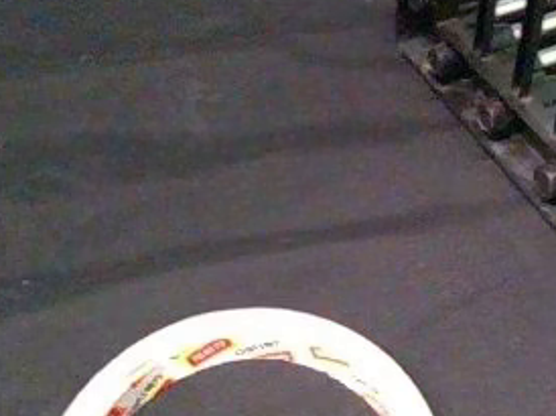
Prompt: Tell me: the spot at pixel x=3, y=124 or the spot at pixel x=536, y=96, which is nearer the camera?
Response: the spot at pixel x=536, y=96

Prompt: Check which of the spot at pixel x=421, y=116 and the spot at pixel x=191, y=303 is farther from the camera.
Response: the spot at pixel x=421, y=116

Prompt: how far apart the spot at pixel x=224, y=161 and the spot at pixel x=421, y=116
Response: about 67 millimeters

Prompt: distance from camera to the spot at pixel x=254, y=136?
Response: about 269 millimeters

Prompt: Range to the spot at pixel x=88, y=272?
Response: about 236 millimeters

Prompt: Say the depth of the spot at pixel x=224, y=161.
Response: about 262 millimeters

